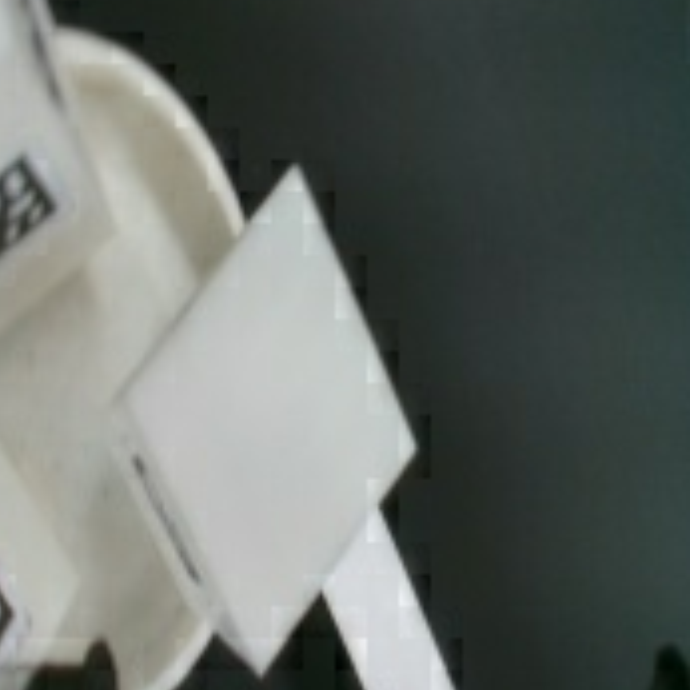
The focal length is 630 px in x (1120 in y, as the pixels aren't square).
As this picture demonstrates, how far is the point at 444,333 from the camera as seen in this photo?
213 mm

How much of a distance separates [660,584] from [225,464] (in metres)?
0.195

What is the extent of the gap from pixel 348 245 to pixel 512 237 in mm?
58

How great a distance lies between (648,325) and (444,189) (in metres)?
0.085

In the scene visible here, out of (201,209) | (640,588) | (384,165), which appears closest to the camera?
(201,209)

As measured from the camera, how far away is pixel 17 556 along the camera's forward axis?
0.480 ft

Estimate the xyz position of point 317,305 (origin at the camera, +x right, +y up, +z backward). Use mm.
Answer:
(-5, 4, -107)

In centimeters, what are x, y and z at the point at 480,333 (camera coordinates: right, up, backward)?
(4.6, 0.2, -21.6)

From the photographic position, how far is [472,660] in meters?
0.218

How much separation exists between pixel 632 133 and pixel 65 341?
0.637 ft

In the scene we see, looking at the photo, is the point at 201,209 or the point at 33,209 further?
the point at 201,209

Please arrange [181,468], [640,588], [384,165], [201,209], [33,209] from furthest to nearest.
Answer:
1. [640,588]
2. [384,165]
3. [201,209]
4. [33,209]
5. [181,468]

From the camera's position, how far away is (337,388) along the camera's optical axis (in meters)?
0.108

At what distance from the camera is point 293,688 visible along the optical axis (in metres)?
0.203

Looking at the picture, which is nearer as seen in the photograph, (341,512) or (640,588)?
(341,512)

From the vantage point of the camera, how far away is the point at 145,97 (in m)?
0.160

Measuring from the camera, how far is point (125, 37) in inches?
7.30

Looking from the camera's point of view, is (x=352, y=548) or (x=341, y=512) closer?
(x=341, y=512)

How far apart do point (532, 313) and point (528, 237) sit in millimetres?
15

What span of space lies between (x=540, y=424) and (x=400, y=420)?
4.98 inches

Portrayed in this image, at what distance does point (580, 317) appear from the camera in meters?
0.226

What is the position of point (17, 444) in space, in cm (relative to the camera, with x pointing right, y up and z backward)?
(-9.2, -1.6, -17.8)

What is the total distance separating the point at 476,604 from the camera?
218 mm
